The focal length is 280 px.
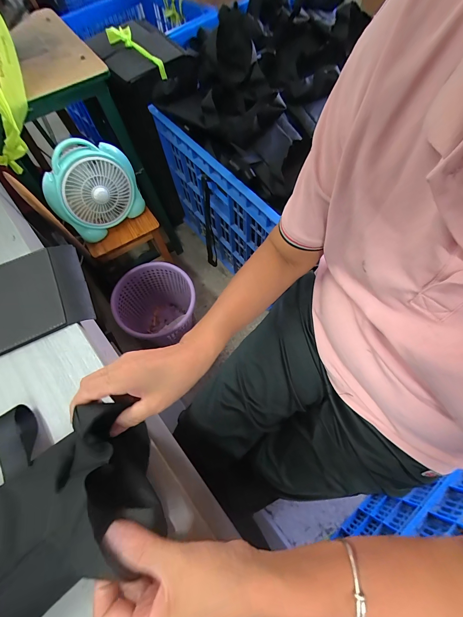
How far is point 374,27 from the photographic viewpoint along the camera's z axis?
0.208m

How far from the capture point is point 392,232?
24.1 cm

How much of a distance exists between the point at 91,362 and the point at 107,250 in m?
0.545

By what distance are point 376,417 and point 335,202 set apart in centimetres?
29.7

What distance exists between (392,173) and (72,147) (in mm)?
754

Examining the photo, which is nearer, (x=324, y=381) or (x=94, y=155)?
(x=324, y=381)

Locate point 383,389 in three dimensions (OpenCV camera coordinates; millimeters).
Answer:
(191, 102, 348)

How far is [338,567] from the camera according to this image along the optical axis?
23.0cm

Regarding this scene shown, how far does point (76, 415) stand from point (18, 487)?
85mm

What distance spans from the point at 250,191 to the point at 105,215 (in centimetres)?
44.1

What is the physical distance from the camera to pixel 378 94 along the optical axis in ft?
0.658

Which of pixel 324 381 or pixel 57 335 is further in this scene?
pixel 324 381

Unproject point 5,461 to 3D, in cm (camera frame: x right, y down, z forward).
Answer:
(-23.8, 16.1, 29.2)

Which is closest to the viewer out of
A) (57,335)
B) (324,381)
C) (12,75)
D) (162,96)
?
(57,335)

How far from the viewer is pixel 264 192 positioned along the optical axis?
0.686 m

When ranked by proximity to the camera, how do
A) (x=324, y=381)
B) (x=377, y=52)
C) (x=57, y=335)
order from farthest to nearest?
(x=324, y=381) > (x=57, y=335) > (x=377, y=52)

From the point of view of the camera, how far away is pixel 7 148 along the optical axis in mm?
675

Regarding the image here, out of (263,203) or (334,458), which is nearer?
(334,458)

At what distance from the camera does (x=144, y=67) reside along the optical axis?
0.850m

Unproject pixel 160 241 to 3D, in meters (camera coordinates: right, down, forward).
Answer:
(-0.243, -0.228, 0.946)

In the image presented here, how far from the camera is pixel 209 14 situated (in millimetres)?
1282

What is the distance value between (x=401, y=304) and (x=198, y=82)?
2.990 ft

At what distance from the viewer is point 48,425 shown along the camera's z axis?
0.336m
